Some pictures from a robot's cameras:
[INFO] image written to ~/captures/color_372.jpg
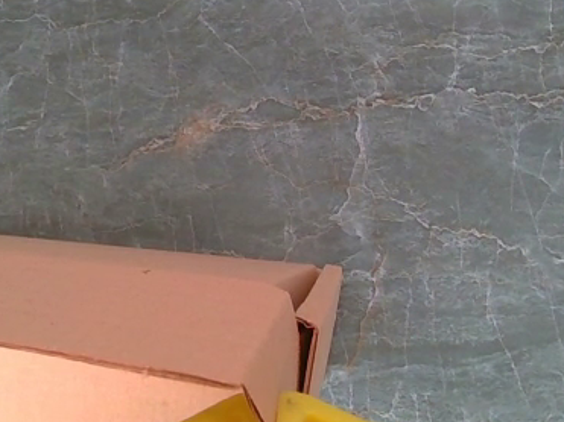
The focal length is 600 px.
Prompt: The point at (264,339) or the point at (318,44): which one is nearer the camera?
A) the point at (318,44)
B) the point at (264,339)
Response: B)

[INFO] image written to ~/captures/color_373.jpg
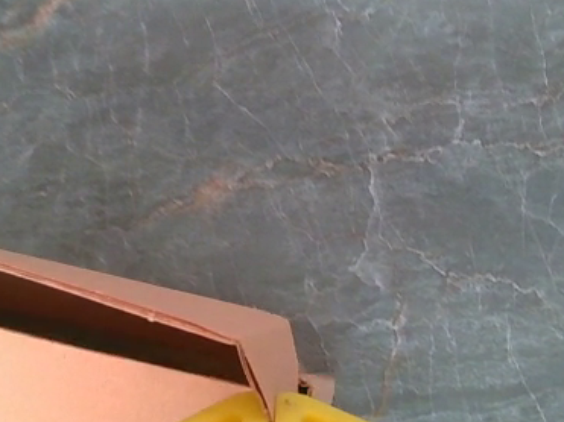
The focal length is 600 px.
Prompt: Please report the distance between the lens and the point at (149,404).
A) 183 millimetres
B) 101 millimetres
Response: B)

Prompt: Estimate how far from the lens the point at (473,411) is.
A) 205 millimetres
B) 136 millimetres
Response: A)

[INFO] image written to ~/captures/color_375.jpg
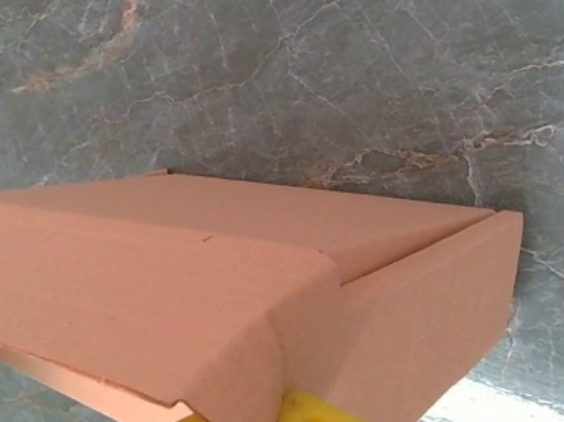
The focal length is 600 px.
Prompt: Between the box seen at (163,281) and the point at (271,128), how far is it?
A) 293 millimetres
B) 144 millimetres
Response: B)

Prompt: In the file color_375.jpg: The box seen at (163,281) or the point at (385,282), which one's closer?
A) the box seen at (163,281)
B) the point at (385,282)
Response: A)

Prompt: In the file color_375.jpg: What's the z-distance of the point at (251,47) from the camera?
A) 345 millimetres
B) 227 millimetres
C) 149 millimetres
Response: B)

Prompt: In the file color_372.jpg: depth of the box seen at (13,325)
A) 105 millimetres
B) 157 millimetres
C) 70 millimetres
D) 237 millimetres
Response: A)

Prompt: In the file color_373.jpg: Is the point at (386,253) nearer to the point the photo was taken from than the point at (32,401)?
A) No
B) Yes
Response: A)

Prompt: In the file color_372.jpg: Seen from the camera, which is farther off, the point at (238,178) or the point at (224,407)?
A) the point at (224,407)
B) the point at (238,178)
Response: B)

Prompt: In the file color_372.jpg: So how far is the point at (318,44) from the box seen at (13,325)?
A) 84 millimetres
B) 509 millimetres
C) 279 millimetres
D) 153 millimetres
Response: D)

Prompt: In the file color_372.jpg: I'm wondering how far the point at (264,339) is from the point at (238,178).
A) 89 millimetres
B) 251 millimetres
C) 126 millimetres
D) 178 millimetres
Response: C)

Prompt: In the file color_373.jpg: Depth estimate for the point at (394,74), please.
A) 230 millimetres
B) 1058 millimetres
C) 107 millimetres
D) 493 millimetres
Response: A)

